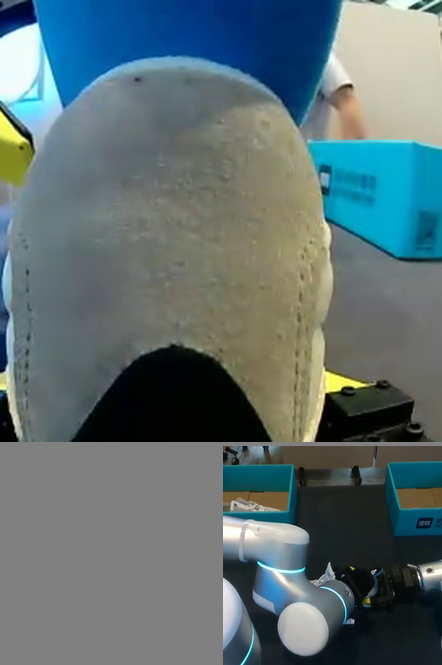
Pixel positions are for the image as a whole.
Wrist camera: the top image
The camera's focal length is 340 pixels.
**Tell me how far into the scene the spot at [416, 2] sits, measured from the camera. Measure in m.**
The camera is 3.530 metres from the spot at [416, 2].

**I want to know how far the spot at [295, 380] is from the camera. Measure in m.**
0.063 metres from the camera.

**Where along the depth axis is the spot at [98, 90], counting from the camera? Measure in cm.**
Roughly 6.2 centimetres from the viewpoint.

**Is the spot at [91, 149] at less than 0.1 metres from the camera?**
Yes.

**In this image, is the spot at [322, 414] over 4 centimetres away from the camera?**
Yes.

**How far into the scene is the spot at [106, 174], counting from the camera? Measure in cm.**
6.0 centimetres or so.

